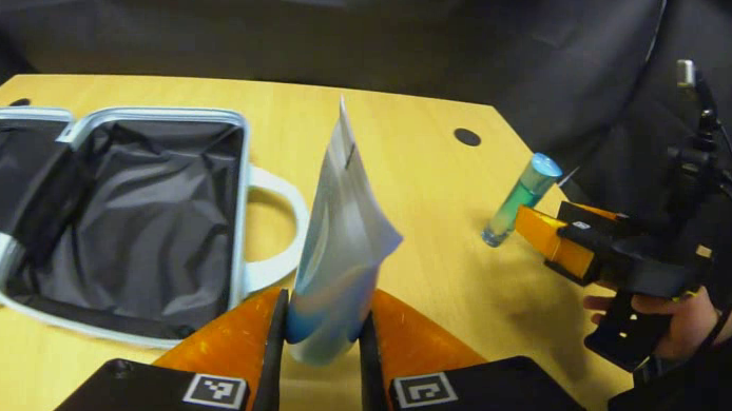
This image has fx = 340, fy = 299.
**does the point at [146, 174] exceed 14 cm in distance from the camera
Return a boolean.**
true

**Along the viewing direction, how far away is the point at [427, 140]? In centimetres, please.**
roughly 52.4 cm

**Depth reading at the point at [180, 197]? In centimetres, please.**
roughly 32.5 cm

